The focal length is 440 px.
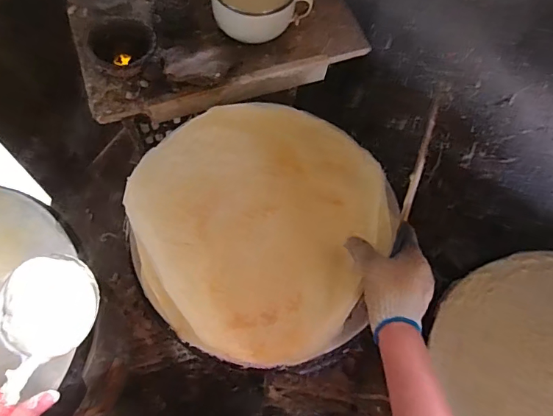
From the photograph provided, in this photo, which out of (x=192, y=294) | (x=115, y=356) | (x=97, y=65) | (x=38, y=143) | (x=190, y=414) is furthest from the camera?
(x=38, y=143)

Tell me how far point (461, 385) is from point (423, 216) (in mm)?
482

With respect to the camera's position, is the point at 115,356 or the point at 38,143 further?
the point at 38,143

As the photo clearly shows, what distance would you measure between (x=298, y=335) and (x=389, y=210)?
8.13 inches

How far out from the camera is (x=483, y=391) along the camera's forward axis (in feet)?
1.949

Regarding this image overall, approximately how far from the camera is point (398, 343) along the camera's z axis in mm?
479

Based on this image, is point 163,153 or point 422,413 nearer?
point 422,413

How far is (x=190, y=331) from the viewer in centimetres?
57.3

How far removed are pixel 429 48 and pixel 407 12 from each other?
0.081 m

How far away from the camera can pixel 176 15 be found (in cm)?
80.0

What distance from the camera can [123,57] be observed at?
75.6 centimetres

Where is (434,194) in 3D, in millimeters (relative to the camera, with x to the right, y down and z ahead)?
(339, -29, 1000)

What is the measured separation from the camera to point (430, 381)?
451mm

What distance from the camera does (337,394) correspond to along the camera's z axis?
1.403 m

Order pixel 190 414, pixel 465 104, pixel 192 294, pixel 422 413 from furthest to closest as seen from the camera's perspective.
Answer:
pixel 190 414 → pixel 465 104 → pixel 192 294 → pixel 422 413

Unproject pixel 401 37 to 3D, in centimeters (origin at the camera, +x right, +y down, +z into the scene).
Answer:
(24.1, -33.7, 89.7)

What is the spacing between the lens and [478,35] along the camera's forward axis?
78.9cm

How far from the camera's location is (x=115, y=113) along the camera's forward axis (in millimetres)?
720

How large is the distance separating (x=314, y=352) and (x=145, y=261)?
25.5cm

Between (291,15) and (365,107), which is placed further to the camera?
(365,107)

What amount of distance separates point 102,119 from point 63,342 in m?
0.441

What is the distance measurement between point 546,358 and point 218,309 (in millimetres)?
429

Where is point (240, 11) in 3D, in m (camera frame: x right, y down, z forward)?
(-0.067, -0.345, 0.767)
